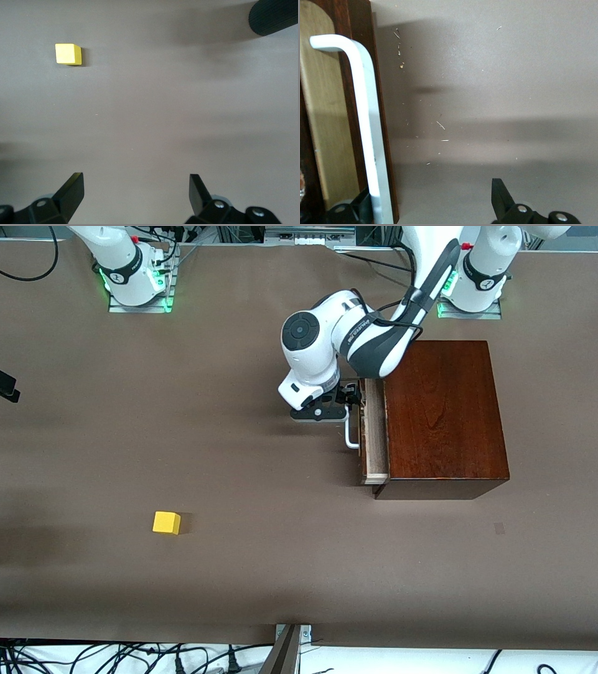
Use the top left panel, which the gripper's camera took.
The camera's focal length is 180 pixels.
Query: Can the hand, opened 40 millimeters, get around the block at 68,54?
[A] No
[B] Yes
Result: A
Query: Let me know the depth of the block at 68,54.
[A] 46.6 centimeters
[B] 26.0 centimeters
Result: A
